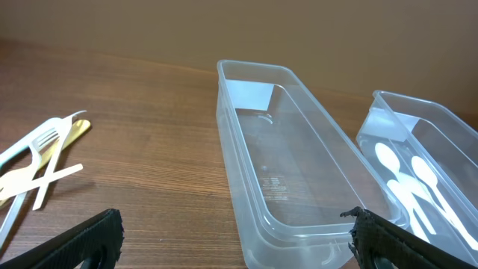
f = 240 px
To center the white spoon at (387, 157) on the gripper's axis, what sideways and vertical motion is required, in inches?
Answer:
right by 10.2 inches, then down by 5.8 inches
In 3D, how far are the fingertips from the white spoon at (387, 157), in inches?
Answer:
16.4 inches
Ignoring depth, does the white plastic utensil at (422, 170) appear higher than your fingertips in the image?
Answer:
yes
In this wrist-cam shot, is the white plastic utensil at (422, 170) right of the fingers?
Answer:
yes
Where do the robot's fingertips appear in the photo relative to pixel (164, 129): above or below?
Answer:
below
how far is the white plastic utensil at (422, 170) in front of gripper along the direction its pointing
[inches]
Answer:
9.4 inches
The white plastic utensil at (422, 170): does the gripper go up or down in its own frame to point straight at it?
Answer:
down
